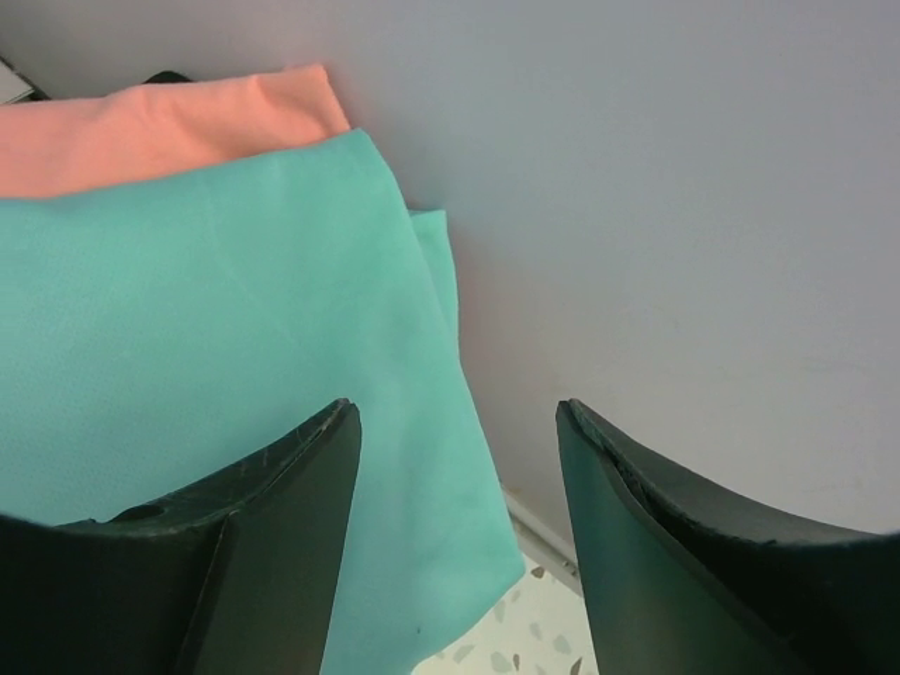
What's the range from the camera to the teal cloth at (189, 312)?
A: 26 cm
B: 17 cm
=> B
Is the robot's tool lined up with the teal cloth at (189, 312), allowing 5 cm of error?
A: Yes
B: No
=> B
